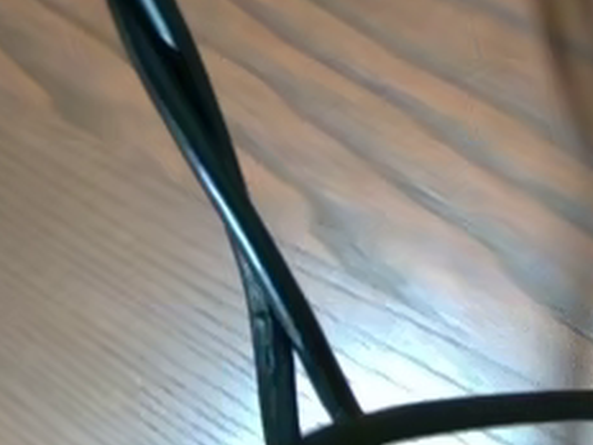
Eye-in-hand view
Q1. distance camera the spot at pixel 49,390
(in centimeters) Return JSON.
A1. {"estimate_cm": 22.9}

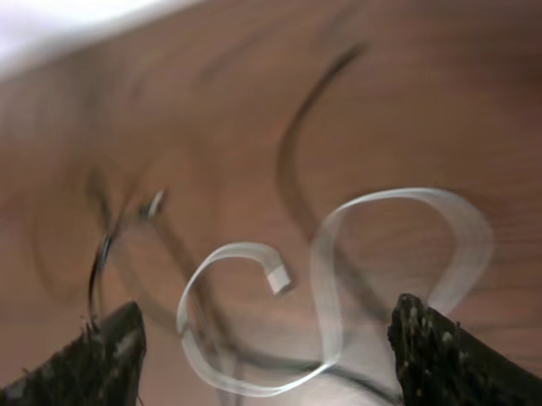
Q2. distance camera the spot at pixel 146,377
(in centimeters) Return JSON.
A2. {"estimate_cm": 38.4}

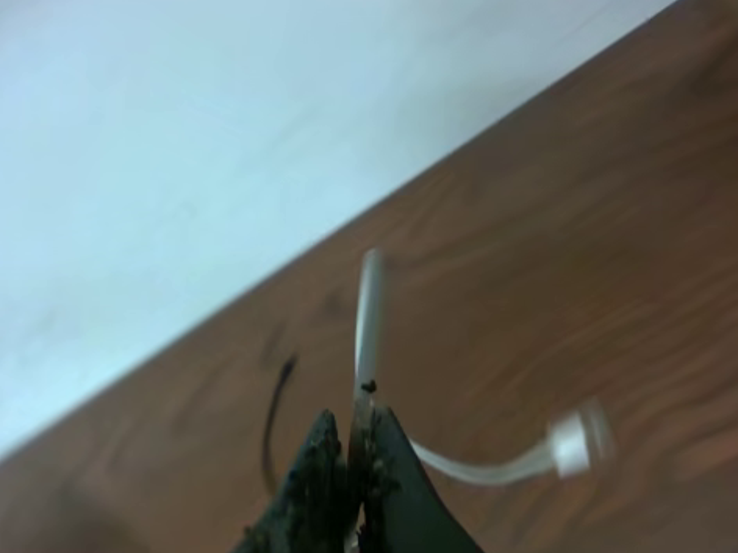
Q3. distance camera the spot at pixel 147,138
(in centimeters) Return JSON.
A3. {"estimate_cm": 38.8}

